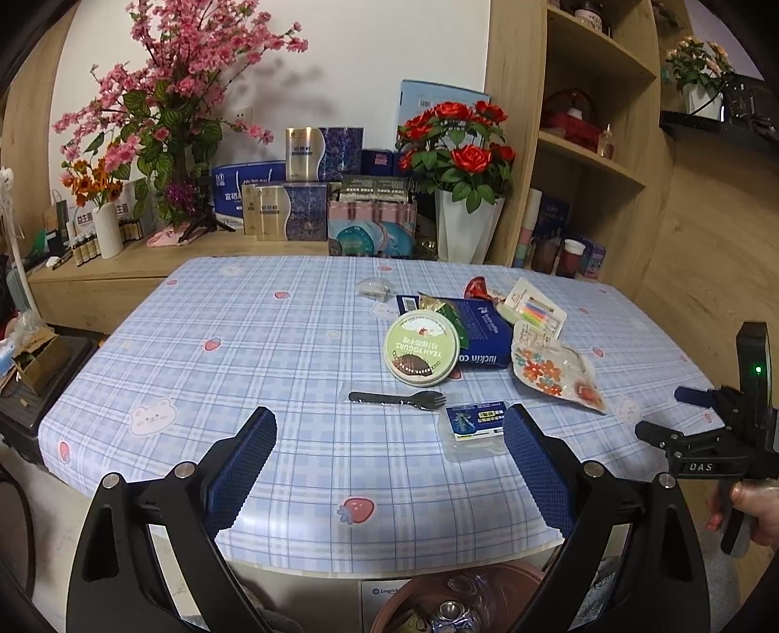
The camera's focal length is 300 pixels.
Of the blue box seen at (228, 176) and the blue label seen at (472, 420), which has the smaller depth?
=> the blue label
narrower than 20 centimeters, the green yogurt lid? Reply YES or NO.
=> YES
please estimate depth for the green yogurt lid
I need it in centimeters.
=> 33.4 centimeters
